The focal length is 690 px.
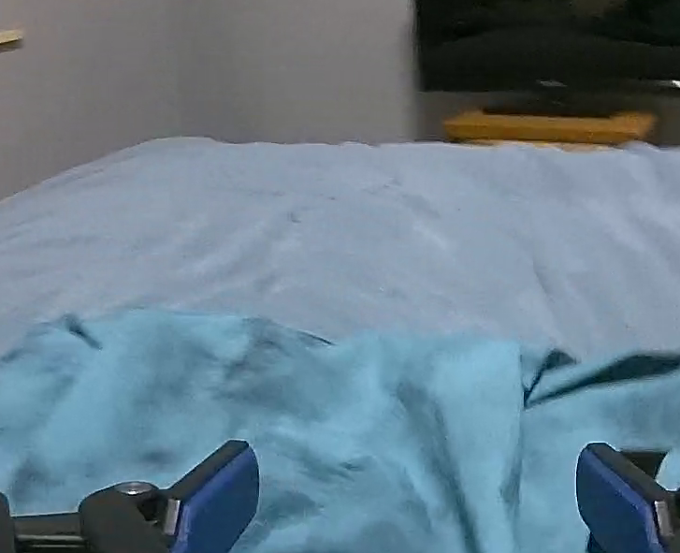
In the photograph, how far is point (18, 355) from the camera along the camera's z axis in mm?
502

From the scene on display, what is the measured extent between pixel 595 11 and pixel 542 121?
32.5 centimetres

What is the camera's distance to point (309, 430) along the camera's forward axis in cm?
39.6

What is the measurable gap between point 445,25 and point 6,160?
140.0 centimetres

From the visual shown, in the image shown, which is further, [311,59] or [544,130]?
[311,59]

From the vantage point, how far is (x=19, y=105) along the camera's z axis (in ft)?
6.68

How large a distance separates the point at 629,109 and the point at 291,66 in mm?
1113

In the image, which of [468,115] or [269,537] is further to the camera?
[468,115]

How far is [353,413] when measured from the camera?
16.31 inches

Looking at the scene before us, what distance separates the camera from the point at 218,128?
2.52 metres

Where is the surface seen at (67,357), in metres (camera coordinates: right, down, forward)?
(-0.206, 0.060, 0.499)

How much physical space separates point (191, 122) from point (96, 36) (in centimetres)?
51.4

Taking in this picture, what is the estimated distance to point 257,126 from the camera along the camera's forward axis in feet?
7.97

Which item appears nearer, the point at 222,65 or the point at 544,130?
the point at 544,130

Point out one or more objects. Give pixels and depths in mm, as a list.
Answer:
- dark TV (555, 7): 1675 mm

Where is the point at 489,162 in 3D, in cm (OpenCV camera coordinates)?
(18.4, -14.2, 85.1)

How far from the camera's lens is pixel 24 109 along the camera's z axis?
205.4 cm

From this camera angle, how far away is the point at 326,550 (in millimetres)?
305
